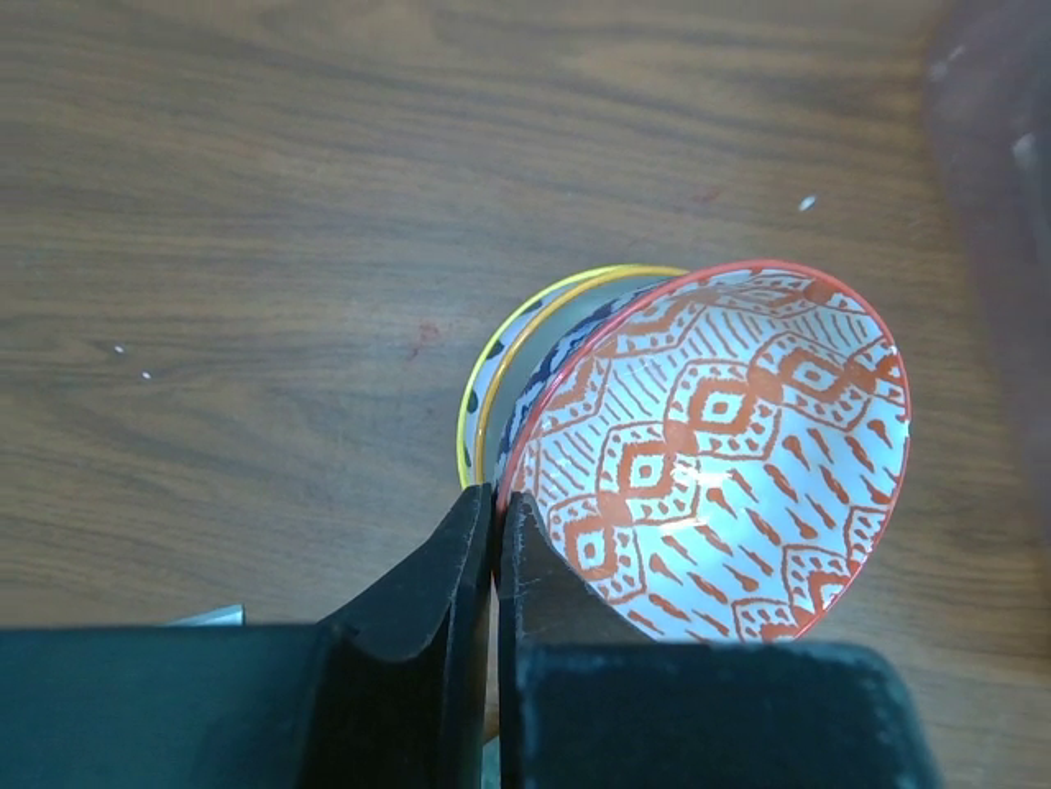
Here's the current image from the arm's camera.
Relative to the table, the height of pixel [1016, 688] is 0 millimetres.
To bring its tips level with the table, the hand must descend 130 millimetres.
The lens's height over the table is 278 millimetres.
